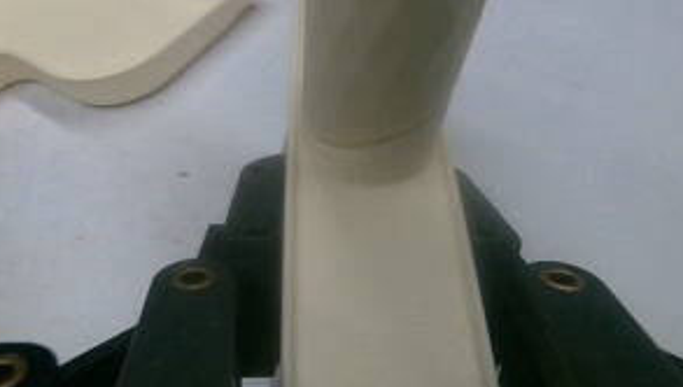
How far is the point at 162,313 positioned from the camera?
64 mm

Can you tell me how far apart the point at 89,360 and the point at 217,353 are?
2.1cm

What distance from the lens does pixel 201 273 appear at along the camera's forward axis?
0.07m

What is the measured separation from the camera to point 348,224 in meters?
0.09

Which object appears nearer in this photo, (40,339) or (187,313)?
(187,313)

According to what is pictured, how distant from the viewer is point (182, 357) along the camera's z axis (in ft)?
0.19

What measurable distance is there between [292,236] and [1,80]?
8.41 inches

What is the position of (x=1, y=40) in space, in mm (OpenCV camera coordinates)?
(-179, -80, 251)

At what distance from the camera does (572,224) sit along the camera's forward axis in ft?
0.56

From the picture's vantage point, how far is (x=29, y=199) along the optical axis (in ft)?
0.62

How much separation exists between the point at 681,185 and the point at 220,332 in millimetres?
176

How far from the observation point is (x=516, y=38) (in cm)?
22.9

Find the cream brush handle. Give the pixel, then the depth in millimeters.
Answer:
(390, 136), 89 millimeters

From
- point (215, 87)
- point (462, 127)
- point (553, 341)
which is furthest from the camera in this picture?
point (215, 87)

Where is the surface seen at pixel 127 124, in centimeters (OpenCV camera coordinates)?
(-9.2, -2.9, 20.9)

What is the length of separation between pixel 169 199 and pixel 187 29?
81 millimetres

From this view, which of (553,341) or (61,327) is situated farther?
(61,327)

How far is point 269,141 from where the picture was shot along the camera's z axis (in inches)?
7.85
